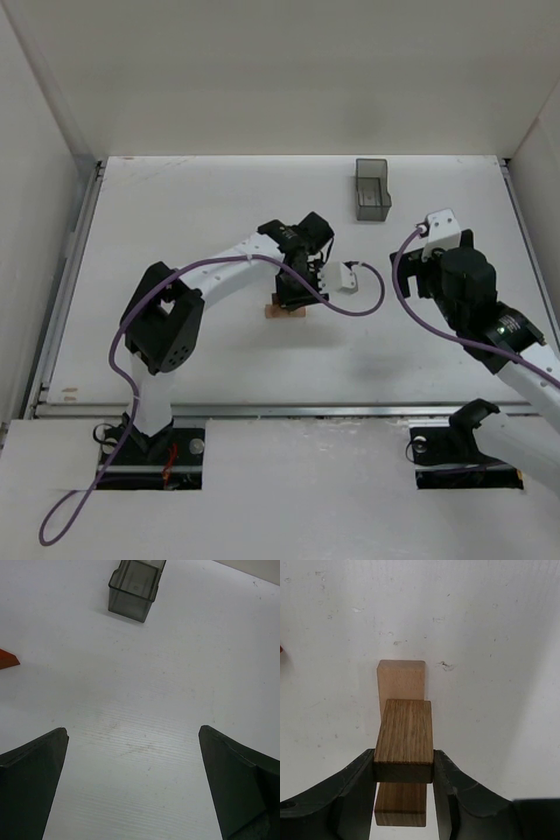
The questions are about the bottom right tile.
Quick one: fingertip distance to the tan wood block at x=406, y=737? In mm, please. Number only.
12
